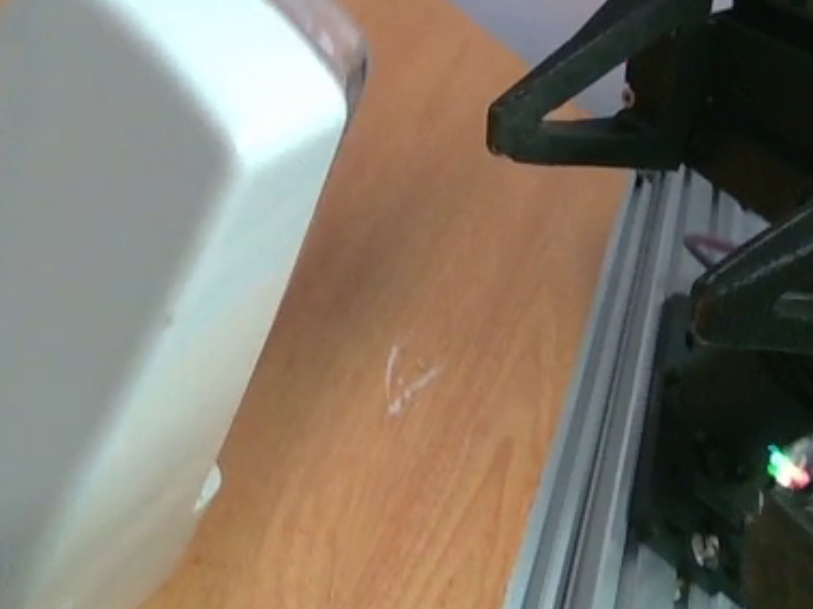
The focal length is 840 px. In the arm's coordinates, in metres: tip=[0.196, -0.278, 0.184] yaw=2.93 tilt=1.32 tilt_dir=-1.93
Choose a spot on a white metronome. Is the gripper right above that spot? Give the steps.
White metronome: at (31, 323)
Spot straight below the gripper: below the picture
Offset right in the picture ≈ -0.041 m
Offset up in the picture ≈ 0.031 m
Picture right, in the arm's axes = (cos(yaw), sin(yaw)) = (cos(2.93), sin(2.93)) = (-0.978, 0.210)
Picture up, in the arm's axes = (-sin(yaw), cos(yaw)) = (-0.210, -0.978)
Move = offset right · picture right + offset up · picture up = -0.041 · (-0.978, 0.210) + 0.031 · (-0.210, -0.978) = (0.034, -0.039) m
Goal = tip + move = (0.196, -0.278) + (0.034, -0.039) = (0.230, -0.317) m
Distance to move = √(0.034² + (-0.039)²) = 0.052 m
Lined up (within 0.02 m)? 0.052 ≥ 0.02, so no
